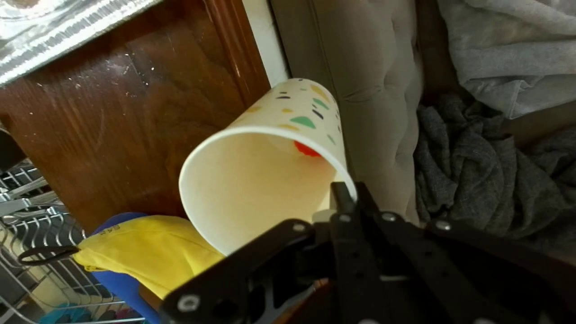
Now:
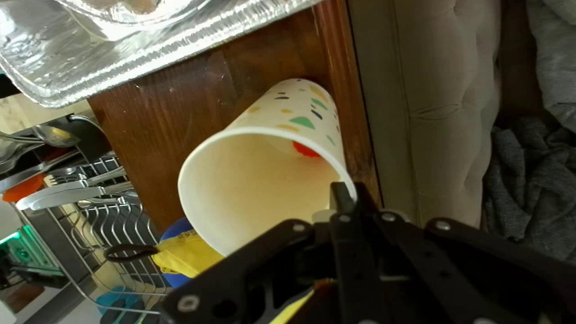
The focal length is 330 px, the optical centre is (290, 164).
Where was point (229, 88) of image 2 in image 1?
[136, 80]
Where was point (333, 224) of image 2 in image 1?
on the gripper
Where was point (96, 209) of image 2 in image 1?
[25, 223]
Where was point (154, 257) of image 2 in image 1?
[75, 257]
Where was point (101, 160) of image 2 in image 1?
[22, 170]
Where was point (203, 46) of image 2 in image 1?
[86, 36]
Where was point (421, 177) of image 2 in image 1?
[355, 157]
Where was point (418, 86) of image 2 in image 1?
[341, 71]
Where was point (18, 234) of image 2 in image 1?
out of view
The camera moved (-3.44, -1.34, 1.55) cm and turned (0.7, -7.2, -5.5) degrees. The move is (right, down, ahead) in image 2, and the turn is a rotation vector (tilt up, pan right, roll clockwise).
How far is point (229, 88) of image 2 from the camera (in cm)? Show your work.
Match in image 1: (136, 80)
Lens distortion: small
Corrected for the turn = (136, 80) rotated by (-0.7, 7.2, 5.5) degrees = (192, 76)
Shift in x = 192 − 229 = -37 px
Pixels from centre = 192 − 290 = -98 px
Depth = (focal length × move right − pixels from centre × move ahead) ÷ shift = (330 × (-3.44) − (-98) × 1.55) ÷ (-37) = (-1135.2 − (-151.9)) ÷ (-37) = -983.3 ÷ (-37) = 26.6 cm
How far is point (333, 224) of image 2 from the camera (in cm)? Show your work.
Match in image 1: it moves with the camera, so can't triangulate
Depth ≈ 12.4 cm
